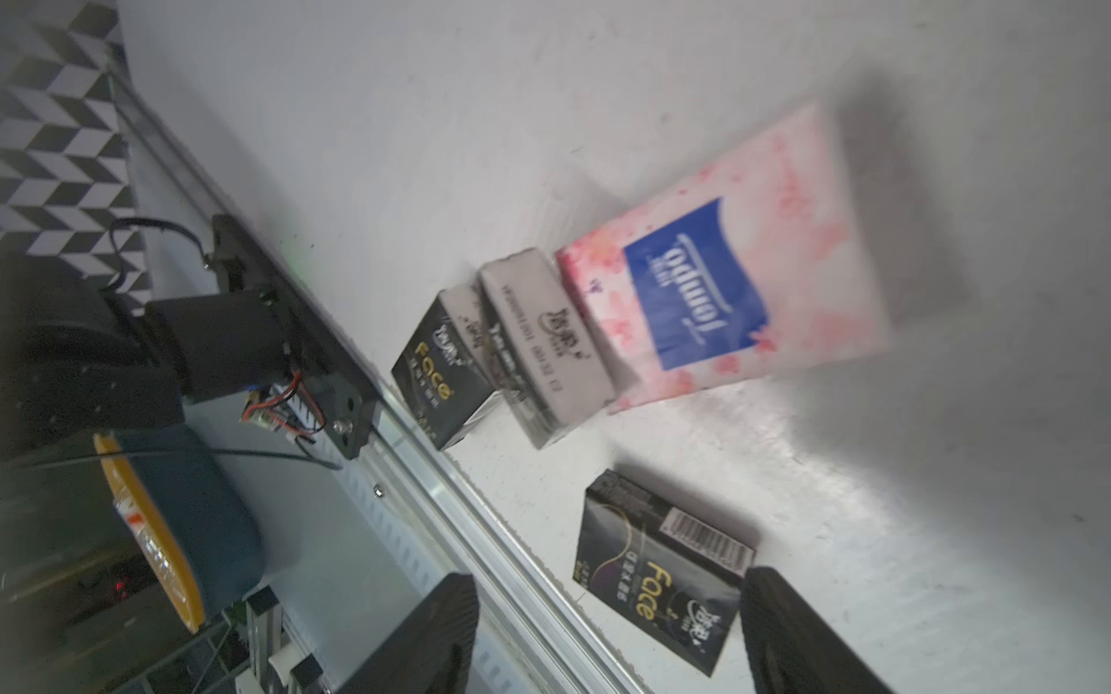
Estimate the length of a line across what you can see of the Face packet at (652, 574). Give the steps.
Actual span ≈ 4.6 cm
Opposite edges: (628, 620), (686, 512)
Apparent span = √((686 − 628)² + (620 − 512)²) = 123 px
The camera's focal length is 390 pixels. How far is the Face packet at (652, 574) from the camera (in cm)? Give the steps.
Depth = focal length × actual span ÷ apparent span = 390 × 4.6 ÷ 123 = 14.6 cm
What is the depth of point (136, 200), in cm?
36.1
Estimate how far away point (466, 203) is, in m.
0.158
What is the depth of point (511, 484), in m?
0.195
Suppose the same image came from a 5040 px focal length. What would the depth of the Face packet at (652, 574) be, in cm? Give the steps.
Depth = focal length × actual span ÷ apparent span = 5040 × 4.6 ÷ 123 = 188.5 cm
